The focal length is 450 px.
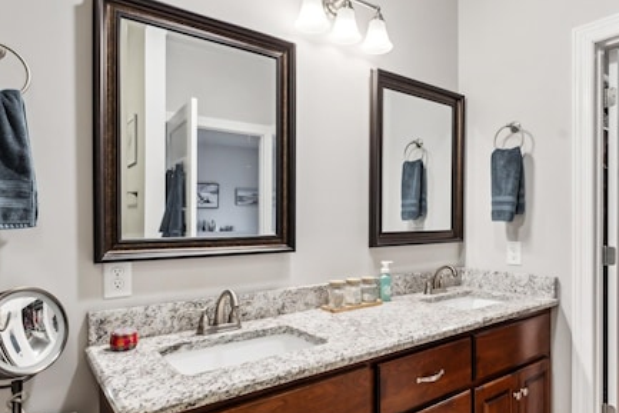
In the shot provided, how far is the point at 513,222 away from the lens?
224 centimetres

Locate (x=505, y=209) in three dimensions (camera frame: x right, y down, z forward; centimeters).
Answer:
(99, 2, 216)

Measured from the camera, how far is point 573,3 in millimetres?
2054

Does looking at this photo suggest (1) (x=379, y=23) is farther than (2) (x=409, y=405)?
Yes

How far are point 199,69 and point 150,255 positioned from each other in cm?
68

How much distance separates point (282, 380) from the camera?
3.74ft

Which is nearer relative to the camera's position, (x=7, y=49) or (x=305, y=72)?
(x=7, y=49)

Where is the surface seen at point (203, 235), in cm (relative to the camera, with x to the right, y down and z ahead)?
(-38, 11, 166)

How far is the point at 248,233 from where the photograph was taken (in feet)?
5.75

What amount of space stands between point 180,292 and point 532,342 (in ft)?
5.02

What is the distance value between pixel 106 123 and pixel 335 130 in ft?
3.06

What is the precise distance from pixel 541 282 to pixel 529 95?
95 cm

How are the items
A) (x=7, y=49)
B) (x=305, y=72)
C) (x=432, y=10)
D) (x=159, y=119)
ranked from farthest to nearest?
(x=432, y=10)
(x=305, y=72)
(x=159, y=119)
(x=7, y=49)

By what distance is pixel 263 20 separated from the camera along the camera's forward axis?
1.85m

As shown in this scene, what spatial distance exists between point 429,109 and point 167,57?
1.37 meters

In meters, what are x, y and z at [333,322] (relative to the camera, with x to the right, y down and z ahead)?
(0.10, 0.44, 1.67)

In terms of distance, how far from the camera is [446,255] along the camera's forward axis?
2422 millimetres

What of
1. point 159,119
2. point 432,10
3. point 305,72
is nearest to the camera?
point 159,119

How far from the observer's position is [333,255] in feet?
6.57

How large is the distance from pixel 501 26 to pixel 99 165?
2.08 m

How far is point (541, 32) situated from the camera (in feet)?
7.13

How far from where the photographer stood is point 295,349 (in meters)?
1.59
